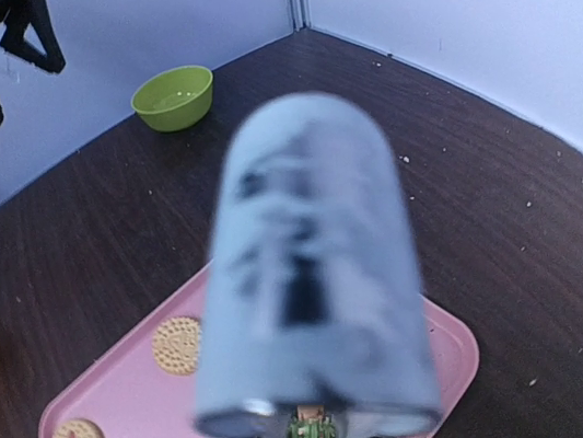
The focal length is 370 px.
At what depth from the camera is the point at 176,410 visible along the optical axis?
0.243 metres

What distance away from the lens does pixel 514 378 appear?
222 mm

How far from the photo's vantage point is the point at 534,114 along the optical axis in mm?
402

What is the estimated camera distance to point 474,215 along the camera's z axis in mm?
320

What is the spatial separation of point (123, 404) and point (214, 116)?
36.4cm

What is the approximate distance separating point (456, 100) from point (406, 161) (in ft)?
0.485

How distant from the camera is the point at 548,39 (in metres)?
0.329

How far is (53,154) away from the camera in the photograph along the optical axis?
20.11 inches

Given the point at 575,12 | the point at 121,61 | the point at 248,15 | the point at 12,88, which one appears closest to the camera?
the point at 575,12

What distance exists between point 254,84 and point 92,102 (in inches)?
10.37

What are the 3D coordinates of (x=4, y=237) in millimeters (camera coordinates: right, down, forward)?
(-381, 26, 392)

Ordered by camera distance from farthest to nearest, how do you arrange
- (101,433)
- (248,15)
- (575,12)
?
(248,15)
(575,12)
(101,433)

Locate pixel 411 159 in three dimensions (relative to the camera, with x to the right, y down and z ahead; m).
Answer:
(0.127, -0.063, 0.376)

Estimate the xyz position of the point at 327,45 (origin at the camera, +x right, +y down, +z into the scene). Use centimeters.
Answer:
(5.9, -28.9, 57.3)

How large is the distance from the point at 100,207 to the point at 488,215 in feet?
1.371

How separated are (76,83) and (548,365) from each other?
667mm

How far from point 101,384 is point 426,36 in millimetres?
582

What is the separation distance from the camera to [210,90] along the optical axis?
0.439 m

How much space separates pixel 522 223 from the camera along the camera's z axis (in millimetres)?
305

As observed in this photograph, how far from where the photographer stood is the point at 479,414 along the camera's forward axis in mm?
213

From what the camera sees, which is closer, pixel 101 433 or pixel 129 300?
pixel 101 433

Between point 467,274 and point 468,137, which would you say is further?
point 468,137

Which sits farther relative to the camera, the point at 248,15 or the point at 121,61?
the point at 248,15
